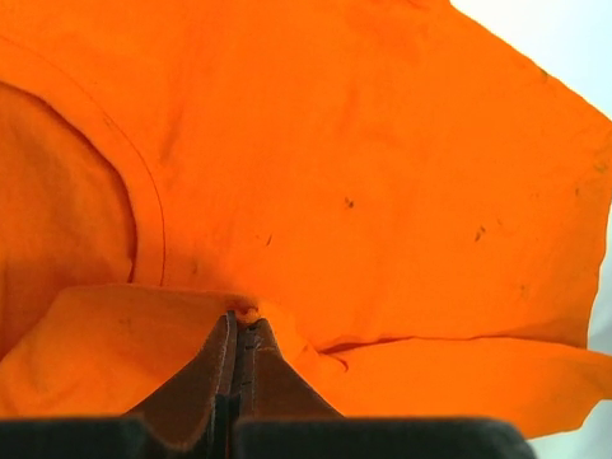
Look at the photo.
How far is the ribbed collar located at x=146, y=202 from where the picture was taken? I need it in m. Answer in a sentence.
Relative to the camera, the ribbed collar located at x=146, y=202 sits at a depth of 0.219m.

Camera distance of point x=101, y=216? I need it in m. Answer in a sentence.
Along the camera's viewing axis, point x=101, y=216 is 0.209m out.

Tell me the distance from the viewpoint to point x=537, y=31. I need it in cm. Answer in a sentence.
The estimated depth of point x=537, y=31 from the camera is 42.5cm.

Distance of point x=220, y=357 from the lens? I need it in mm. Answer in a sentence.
The depth of point x=220, y=357 is 103mm.

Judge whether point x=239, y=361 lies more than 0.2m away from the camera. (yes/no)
No

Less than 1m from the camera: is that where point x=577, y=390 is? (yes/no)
Yes

